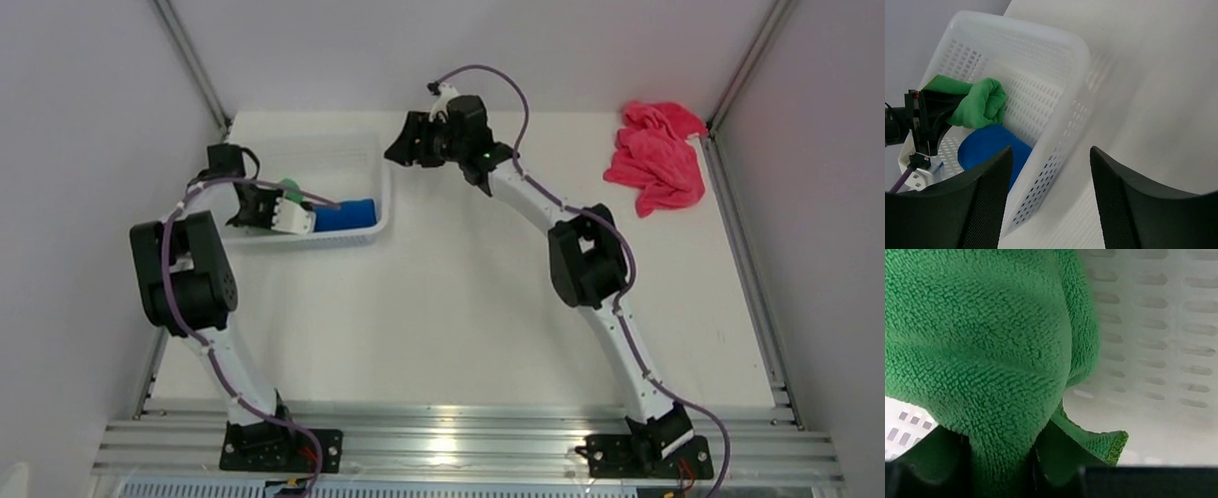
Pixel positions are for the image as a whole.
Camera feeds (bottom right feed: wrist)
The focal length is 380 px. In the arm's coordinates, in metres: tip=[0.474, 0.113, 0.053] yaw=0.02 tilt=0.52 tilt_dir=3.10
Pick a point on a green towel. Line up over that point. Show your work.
Green towel: pixel (937, 315)
Where the gripper would land: (1045, 334)
Gap right in the image ~ -0.006 m
Gap up in the image ~ 0.058 m
Image right, in the arm's axes = (cos(yaw), sin(yaw)) = (cos(0.02), sin(0.02)) = (1.000, 0.020)
Image up, in the arm's axes = (-sin(yaw), cos(yaw)) = (-0.020, 1.000)
Move = gap right * image right + gap up * image up = -0.006 * (1.000, 0.020) + 0.058 * (-0.020, 1.000) = (-0.007, 0.058) m
Goal = tip + move = (0.474, 0.113) + (-0.007, 0.058) = (0.467, 0.171) m
Distance to move = sqrt((-0.007)**2 + 0.058**2) = 0.058 m
Already lined up (within 0.02 m)? 0.058 >= 0.02, so no
